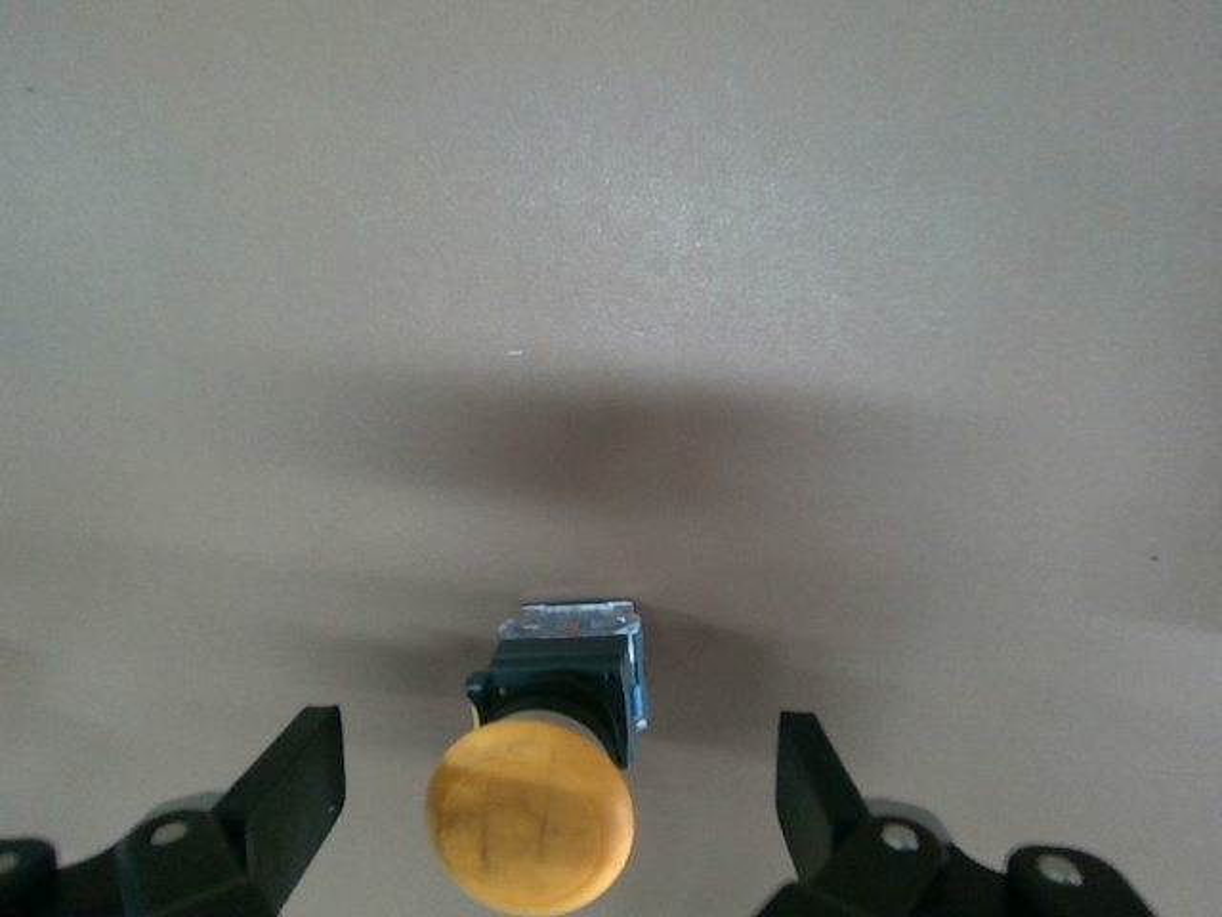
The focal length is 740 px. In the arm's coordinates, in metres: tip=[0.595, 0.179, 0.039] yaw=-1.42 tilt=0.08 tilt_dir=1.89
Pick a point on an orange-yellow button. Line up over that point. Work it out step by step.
Orange-yellow button: pixel (529, 822)
Going straight down, the gripper lands at: (567, 730)
Gap right in the image ~ -0.002 m
Gap up in the image ~ 0.001 m
Image right, in the arm's axes = (cos(yaw), sin(yaw)) = (cos(-1.42), sin(-1.42)) = (0.150, -0.989)
Image up, in the arm's axes = (-sin(yaw), cos(yaw)) = (0.989, 0.150)
Move = gap right * image right + gap up * image up = -0.002 * (0.150, -0.989) + 0.001 * (0.989, 0.150) = (0.001, 0.002) m
Goal = tip + move = (0.595, 0.179) + (0.001, 0.002) = (0.596, 0.181) m
Length of the move = sqrt(0.001**2 + 0.002**2) = 0.002 m
Lined up before moving (within 0.02 m)? 0.002 < 0.02, so yes
